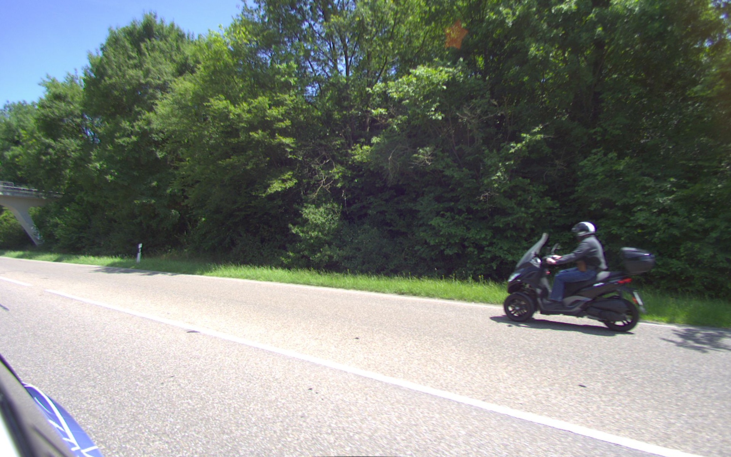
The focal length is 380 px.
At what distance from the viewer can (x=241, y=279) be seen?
13.2 m

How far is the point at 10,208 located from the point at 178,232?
89.9 feet

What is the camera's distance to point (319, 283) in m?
11.2

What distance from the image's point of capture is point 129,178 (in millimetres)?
23053

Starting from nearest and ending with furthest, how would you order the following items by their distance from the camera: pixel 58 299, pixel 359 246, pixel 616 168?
pixel 58 299
pixel 616 168
pixel 359 246

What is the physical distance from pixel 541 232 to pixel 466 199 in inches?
97.8

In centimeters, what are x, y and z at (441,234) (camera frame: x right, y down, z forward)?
(271, 25, 1262)

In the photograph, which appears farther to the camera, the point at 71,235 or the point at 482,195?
the point at 71,235

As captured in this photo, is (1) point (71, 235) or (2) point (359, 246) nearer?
(2) point (359, 246)

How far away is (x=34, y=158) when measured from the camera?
31.6 metres

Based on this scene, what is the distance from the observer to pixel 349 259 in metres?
14.7

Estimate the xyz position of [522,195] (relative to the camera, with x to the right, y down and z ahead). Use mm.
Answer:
(5406, -1024, 12659)

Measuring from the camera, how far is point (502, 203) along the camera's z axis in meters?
12.3

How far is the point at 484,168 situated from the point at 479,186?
101 centimetres

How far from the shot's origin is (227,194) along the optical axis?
1892cm

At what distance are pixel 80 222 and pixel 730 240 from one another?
39.2 meters

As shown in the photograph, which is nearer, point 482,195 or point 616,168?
point 616,168

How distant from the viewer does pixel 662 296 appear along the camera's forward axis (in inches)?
212

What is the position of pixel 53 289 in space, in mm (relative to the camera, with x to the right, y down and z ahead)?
(-8800, 1730, 10926)

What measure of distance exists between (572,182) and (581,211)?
1.24 m

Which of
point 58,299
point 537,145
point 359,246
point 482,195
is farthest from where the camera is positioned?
point 359,246

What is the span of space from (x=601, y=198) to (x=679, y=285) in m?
7.10

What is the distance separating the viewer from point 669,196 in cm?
983
